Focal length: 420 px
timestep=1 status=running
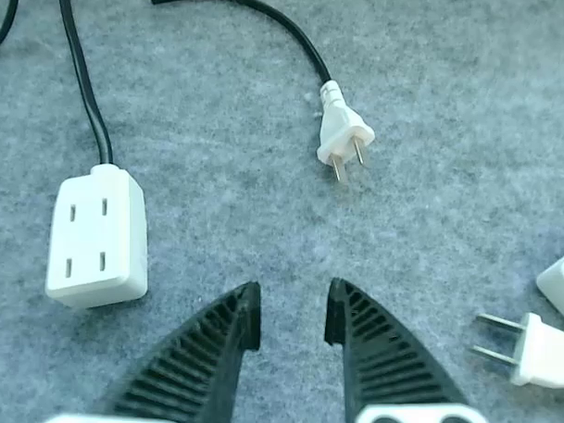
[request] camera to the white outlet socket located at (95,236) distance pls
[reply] 0.155m
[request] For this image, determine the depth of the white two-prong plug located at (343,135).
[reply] 0.170m
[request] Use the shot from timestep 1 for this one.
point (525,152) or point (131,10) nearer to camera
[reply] point (525,152)
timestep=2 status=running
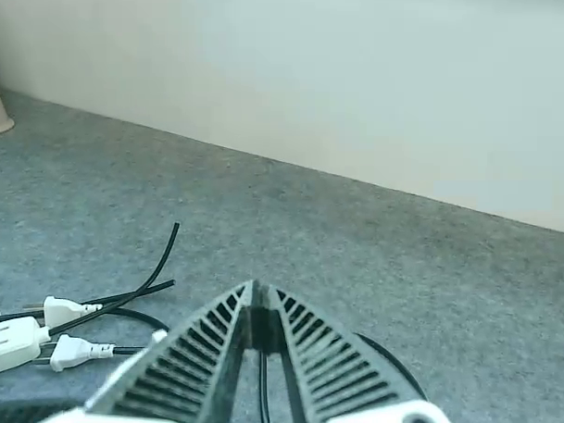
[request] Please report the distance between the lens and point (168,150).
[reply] 0.560m
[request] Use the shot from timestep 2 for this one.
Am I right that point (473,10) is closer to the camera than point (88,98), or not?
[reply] yes
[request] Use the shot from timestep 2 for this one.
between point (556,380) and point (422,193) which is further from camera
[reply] point (422,193)
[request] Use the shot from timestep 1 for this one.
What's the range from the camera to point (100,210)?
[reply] 0.159m
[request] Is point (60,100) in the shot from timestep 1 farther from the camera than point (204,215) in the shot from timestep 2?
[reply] no
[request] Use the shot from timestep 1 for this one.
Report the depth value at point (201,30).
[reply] 0.218m
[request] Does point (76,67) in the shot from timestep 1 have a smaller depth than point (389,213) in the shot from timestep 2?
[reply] yes
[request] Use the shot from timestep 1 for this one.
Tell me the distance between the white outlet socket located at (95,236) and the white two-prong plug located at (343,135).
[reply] 0.102m
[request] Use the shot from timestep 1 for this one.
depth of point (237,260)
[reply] 0.169m
